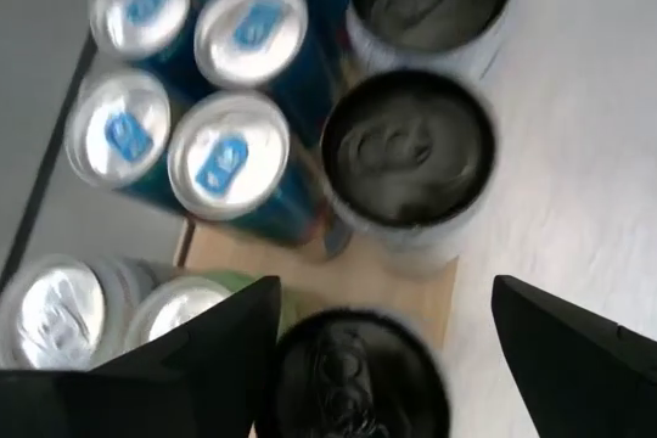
* **left or right from the gripper to the white can at [442, 35]:** Right
* **the white can at [442, 35] forward distance from tips along the approach axis:** 4 centimetres
* **camera-to-tall can at [258, 49] distance:** 16 centimetres
